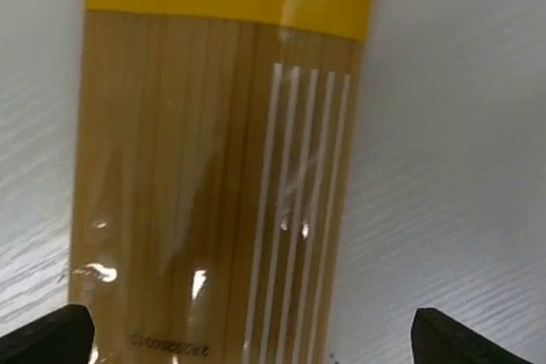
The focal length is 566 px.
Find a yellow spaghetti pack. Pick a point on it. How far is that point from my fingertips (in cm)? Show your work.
Where the fingertips would meet: pixel (249, 321), depth ≈ 14.9 cm
Yellow spaghetti pack: pixel (217, 196), depth ≈ 17.3 cm
Ahead = object depth − fingertip depth = 17.3 − 14.9 = 2.4 cm
Right of the fingertips ≈ -1.1 cm
Down from the fingertips ≈ -3.5 cm
Distance = √(ahead² + right² + down²) = √(2.4² + (-1.1)² + (-3.5)²) = 4.4 cm
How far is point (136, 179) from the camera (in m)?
0.17
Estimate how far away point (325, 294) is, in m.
0.19
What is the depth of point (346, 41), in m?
0.17
